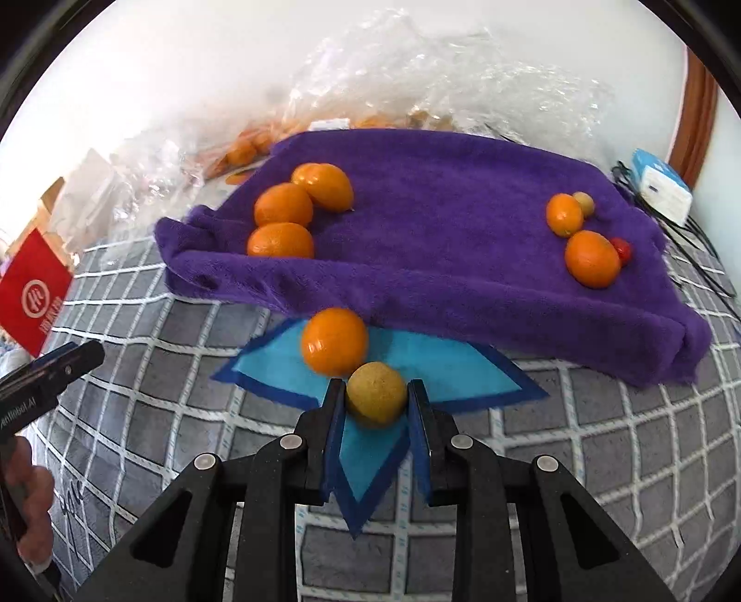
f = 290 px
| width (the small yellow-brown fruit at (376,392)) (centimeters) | 2.5 |
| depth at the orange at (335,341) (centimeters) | 12.3 |
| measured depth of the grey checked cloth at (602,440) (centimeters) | 10.2 |
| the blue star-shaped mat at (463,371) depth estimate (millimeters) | 136 |
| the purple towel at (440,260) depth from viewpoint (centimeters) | 17.4 |
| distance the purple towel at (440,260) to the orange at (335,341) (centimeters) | 9.0 |
